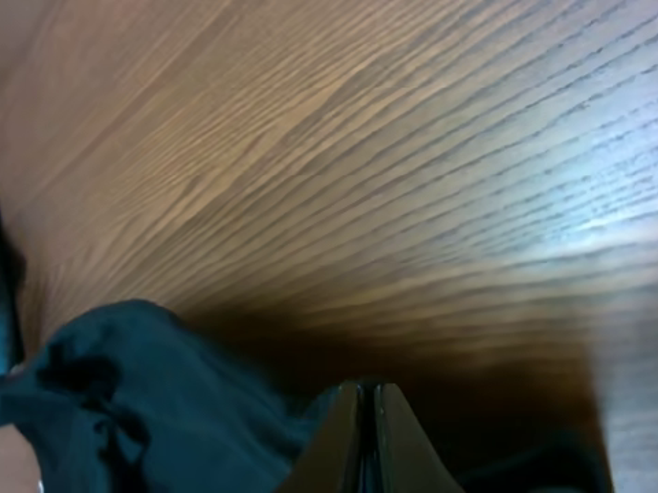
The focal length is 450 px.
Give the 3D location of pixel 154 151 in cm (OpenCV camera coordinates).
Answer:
(-14.4, -7.9, 38.1)

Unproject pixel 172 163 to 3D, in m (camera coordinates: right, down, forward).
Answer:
(-0.124, -0.066, 0.367)

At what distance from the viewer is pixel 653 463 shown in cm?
17.1

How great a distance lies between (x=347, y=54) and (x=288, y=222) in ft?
0.35

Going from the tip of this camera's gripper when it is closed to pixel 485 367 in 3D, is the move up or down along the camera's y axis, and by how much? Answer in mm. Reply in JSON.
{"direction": "down", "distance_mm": 26}

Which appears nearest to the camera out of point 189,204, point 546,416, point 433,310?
point 546,416

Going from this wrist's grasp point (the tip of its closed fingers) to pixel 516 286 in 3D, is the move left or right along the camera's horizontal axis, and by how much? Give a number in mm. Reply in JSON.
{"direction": "right", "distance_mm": 80}

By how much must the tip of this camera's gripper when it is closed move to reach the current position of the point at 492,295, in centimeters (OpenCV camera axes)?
(7.1, -1.1, 11.5)

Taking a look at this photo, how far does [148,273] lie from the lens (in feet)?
1.31

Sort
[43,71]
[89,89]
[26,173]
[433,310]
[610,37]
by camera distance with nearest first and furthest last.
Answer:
[610,37]
[433,310]
[89,89]
[43,71]
[26,173]

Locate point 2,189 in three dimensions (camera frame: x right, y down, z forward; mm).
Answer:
(-416, -73, 603)

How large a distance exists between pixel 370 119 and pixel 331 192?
0.160 feet

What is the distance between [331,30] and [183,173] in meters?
0.17

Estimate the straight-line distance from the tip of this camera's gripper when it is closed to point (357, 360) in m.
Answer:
0.17

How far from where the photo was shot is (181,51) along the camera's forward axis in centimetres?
35.0

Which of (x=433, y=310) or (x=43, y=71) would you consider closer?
(x=433, y=310)

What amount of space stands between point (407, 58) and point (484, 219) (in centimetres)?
9.5

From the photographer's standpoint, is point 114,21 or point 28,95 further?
point 28,95

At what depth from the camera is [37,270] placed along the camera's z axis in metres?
0.55

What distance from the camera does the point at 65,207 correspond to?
491 millimetres

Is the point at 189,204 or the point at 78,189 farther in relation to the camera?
the point at 78,189

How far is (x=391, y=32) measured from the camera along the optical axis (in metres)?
0.24

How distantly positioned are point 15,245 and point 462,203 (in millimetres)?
585

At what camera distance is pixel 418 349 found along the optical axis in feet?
0.78

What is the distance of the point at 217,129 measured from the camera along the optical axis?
0.33m

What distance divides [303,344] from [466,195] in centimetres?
14.3

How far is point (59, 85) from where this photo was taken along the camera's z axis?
483 millimetres
